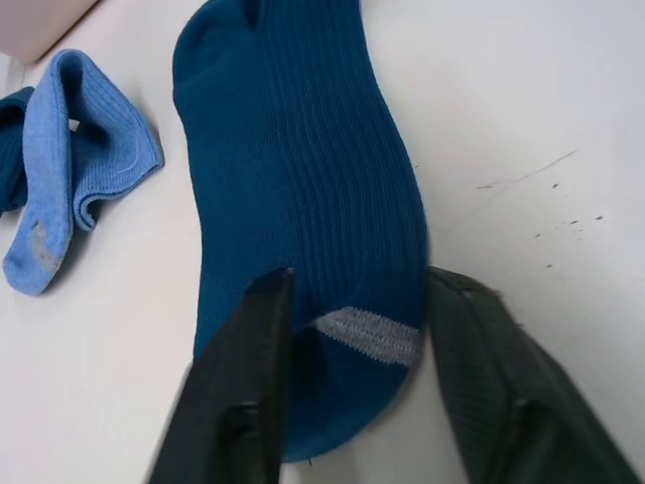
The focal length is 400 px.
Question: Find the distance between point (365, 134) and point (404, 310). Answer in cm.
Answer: 5.0

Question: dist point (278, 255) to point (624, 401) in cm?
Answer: 8.4

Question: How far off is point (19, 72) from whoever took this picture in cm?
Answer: 35.1

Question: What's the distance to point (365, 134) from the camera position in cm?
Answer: 11.1

